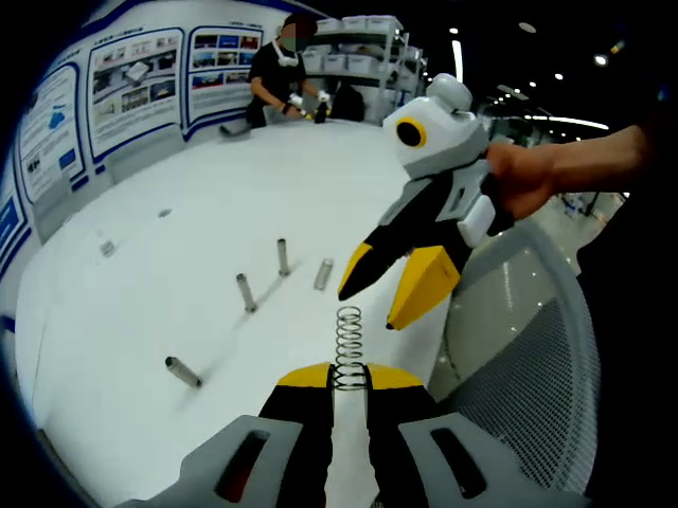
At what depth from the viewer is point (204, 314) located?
0.241m

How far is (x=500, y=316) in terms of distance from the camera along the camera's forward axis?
0.241m

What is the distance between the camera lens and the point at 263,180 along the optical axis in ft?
1.770

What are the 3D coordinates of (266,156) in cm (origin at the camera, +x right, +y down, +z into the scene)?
(-27.4, -36.5, 70.4)

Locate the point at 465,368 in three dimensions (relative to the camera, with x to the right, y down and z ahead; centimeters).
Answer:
(15.4, 13.9, 23.0)

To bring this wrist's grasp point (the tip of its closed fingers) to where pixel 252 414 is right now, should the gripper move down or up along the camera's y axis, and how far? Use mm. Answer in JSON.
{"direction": "down", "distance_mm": 93}

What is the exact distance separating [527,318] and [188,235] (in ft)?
1.799

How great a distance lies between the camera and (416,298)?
0.386 feet

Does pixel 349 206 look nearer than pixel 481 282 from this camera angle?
No

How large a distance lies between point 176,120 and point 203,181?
1784 millimetres

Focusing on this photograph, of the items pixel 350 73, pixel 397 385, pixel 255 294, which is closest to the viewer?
pixel 397 385

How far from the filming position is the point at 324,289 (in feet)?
0.983

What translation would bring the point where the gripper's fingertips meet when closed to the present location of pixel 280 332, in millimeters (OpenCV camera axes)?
(-77, 27, 128)

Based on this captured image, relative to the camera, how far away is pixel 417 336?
0.847 ft

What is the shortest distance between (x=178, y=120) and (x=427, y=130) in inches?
92.93

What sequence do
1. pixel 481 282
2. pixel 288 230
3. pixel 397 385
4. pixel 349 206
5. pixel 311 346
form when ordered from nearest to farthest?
pixel 397 385 < pixel 311 346 < pixel 481 282 < pixel 288 230 < pixel 349 206

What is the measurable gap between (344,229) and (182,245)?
0.303m

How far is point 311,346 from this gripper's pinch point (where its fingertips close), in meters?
0.132

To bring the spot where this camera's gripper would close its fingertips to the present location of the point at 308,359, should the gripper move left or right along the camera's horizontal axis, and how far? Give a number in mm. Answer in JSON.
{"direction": "left", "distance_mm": 41}

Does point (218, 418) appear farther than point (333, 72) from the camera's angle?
No

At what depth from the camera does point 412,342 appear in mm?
251

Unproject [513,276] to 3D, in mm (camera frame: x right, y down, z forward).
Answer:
(241, 25, 253)

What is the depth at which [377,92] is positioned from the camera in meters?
1.951

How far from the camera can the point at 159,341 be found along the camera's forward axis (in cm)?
19.8

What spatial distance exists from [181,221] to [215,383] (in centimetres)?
35.0

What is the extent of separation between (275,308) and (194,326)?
111 mm
